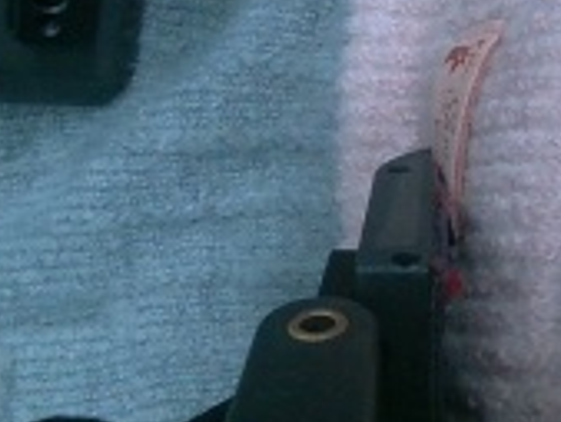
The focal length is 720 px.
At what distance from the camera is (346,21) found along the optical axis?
0.128 m

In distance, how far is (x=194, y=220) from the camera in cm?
12.6

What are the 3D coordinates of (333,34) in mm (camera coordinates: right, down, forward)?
(10, -31, 129)

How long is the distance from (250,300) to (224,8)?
0.054 m

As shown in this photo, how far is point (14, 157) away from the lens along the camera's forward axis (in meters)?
0.134

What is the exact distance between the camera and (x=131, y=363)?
0.124 metres

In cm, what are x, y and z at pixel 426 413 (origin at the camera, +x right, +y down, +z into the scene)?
(1.6, 2.2, 7.6)

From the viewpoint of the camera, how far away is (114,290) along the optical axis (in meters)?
0.128

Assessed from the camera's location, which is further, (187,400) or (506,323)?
(187,400)

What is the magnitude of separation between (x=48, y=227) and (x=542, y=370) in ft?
0.289

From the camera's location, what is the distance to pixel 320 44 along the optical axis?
13.0 cm

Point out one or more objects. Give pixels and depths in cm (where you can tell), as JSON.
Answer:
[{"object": "small tag", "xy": [459, 98]}, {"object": "knitted glove", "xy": [237, 174], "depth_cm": 12.7}]

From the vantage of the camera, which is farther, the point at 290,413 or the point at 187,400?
the point at 187,400

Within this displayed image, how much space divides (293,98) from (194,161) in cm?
2.0

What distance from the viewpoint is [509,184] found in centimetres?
8.5

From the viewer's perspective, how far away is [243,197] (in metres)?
0.125

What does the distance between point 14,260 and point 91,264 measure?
0.014 meters
